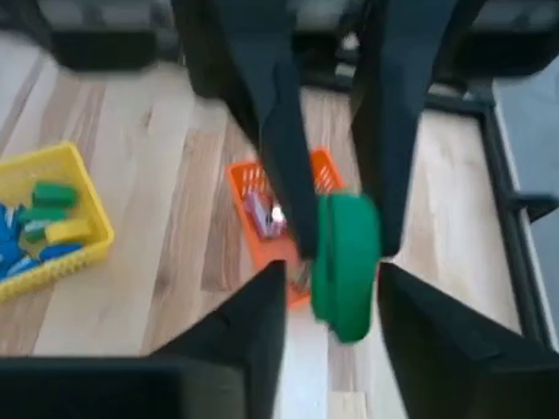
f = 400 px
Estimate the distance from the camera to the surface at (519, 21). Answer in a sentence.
The camera's distance to the surface at (519, 21) comes out to 13.1 centimeters.

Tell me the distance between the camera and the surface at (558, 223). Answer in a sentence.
From the viewpoint of this photo, the surface at (558, 223) is 162.3 centimeters away.

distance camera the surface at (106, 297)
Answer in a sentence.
The distance between the lens and the surface at (106, 297) is 37.9 centimeters.

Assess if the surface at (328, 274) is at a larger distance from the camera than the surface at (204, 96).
Nope.

